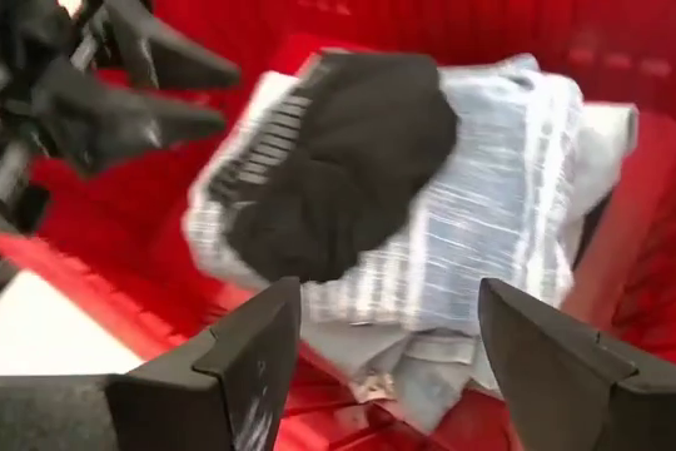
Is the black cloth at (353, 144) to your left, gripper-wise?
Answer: Yes.
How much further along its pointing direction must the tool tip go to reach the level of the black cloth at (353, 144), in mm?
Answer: 161mm.
